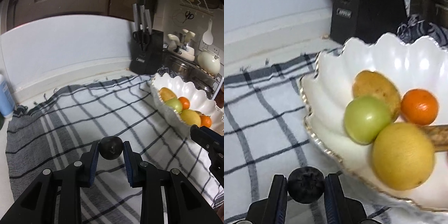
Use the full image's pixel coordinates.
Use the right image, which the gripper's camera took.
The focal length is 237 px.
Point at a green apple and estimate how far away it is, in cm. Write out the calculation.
Pixel: (366, 119)
Edge pixels: (347, 136), (382, 100)
Size in the image = sqrt((382 - 347)**2 + (136 - 100)**2) = 50 px
Actual size ~ 5.0 cm
Depth = focal length * actual size / size in the image = 237 * 5.0 / 50 = 23.7 cm
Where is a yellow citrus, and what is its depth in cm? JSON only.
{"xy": [403, 161], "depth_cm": 17.1}
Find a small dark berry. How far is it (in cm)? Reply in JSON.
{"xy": [306, 189], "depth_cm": 12.3}
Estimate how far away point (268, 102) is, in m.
0.333
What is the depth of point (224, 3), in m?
0.391
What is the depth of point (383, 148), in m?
0.184
